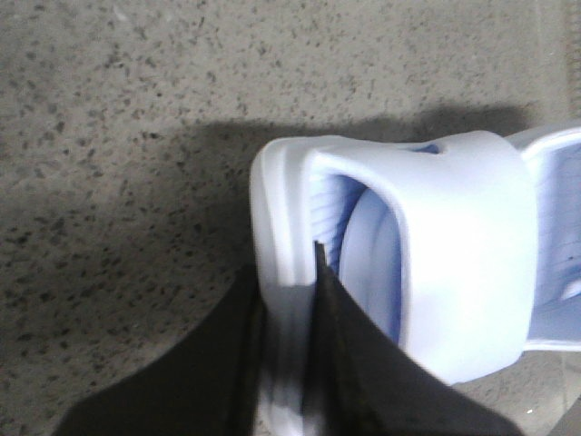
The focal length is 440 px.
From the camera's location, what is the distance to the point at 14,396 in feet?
0.382

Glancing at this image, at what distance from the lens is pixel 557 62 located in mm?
352

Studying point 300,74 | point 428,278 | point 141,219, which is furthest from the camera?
point 300,74

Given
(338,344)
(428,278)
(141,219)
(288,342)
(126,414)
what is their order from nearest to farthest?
(126,414), (338,344), (288,342), (428,278), (141,219)

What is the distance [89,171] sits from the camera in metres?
0.129

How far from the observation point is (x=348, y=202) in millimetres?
140

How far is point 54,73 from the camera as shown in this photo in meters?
0.123

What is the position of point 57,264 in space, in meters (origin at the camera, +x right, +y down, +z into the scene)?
(-0.064, 0.018, 0.123)

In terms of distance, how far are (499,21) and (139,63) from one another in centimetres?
24.7

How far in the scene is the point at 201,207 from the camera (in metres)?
0.151

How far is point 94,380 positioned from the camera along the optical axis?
13.0 cm

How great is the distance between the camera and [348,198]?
5.47 inches

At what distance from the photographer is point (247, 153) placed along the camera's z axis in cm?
16.3

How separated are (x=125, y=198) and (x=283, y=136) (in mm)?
65

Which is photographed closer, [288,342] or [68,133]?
[288,342]

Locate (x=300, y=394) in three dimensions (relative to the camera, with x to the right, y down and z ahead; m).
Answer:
(0.002, 0.042, 0.096)

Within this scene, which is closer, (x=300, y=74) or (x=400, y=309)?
(x=400, y=309)

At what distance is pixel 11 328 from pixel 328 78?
0.142 m

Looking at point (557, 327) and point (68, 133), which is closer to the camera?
point (68, 133)

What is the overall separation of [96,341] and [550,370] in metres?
0.335

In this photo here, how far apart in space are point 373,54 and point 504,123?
0.132 meters

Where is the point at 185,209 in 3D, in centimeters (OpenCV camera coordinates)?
(-3.5, 0.4, 14.7)
